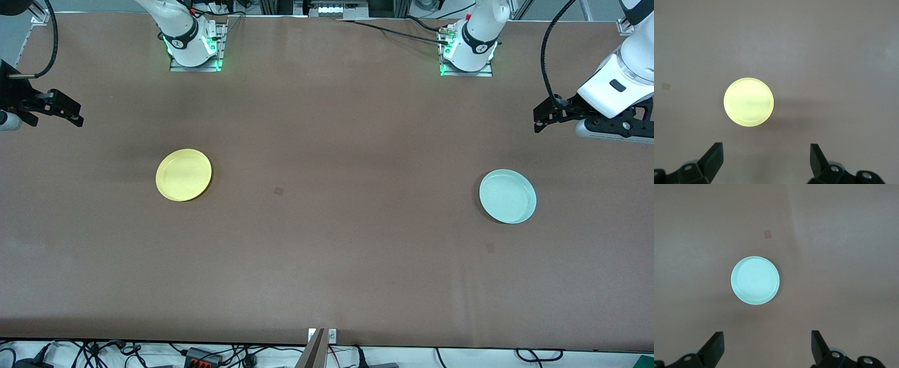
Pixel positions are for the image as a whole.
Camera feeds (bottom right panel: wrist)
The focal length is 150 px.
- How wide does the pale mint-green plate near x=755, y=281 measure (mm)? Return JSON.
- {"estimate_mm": 187}
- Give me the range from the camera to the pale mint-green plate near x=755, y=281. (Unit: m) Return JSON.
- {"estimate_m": 0.573}
